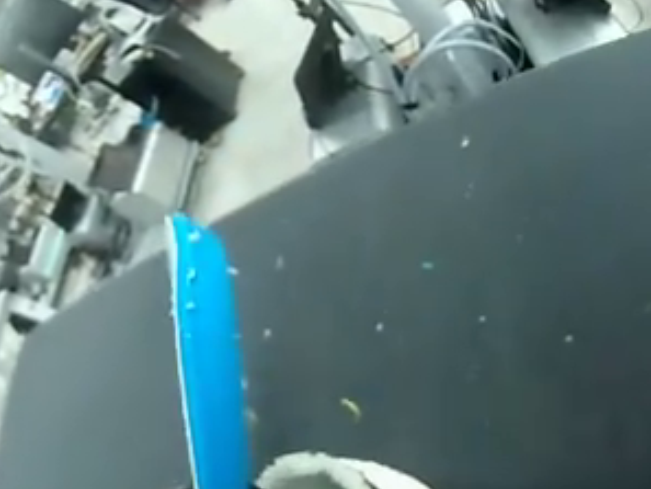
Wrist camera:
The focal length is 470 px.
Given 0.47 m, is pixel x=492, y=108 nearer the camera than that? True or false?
True

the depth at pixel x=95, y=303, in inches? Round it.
Close to 17 in.

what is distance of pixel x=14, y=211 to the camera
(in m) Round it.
3.16 m.

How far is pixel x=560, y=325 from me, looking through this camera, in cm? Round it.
The depth is 15 cm.

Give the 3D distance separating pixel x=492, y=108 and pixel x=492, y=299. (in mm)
103 mm or so.

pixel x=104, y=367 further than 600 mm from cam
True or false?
False

